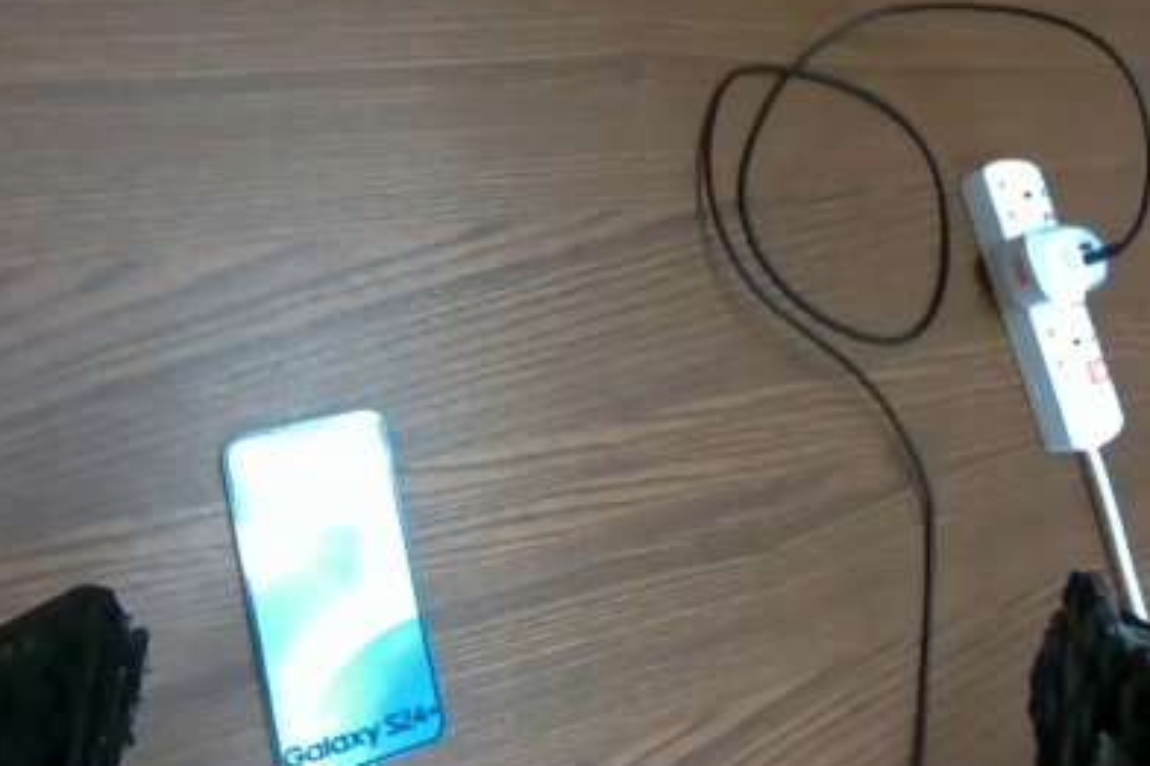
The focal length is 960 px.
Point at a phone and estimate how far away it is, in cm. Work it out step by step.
Position in the image: (321, 547)
Edge pixels: (299, 422), (365, 765)
Span in pixels = √((365 − 299)² + (765 − 422)²) = 349 px
Real span ≈ 15.9 cm
Depth = focal length × real span / span in pixels = 960 × 15.9 / 349 = 43.7 cm
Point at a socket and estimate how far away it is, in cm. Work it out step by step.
Position in the image: (1004, 189)
Edge pixels: (998, 164), (1091, 448)
Span in pixels = √((1091 − 998)² + (448 − 164)²) = 299 px
Real span ≈ 20.6 cm
Depth = focal length × real span / span in pixels = 960 × 20.6 / 299 = 66.1 cm
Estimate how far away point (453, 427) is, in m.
0.491
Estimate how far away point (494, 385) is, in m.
0.506
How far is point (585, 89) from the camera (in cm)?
57.6
